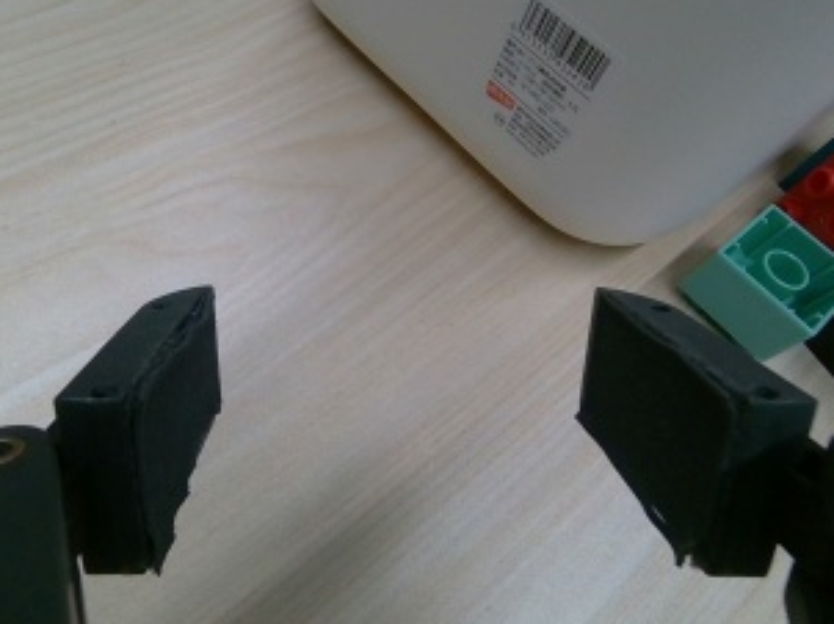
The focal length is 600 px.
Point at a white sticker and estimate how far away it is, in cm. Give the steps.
Position in the image: (553, 67)
Opposite edges: (503, 52), (580, 110)
Size in pixels = √((580 − 503)² + (110 − 52)²) = 96 px
Actual size ≈ 2.5 cm
Depth = focal length × actual size / size in pixels = 600 × 2.5 / 96 = 15.6 cm
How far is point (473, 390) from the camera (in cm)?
15.8
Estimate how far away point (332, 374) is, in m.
0.155
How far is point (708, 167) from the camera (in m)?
0.148
